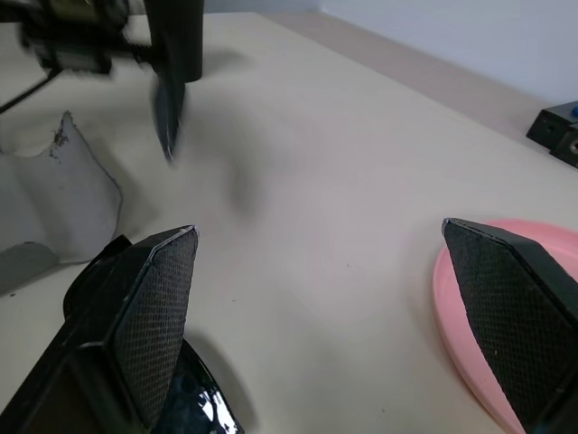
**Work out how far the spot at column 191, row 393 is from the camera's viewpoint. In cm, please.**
Approx. 16.4 centimeters

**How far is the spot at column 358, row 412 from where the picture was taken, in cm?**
Approx. 18.1 centimeters

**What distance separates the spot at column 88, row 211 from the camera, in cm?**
Approx. 26.8 centimeters

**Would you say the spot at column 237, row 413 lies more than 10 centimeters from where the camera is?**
Yep

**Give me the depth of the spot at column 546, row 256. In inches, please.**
Approx. 2.7 inches

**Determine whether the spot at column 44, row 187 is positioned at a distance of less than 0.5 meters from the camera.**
Yep

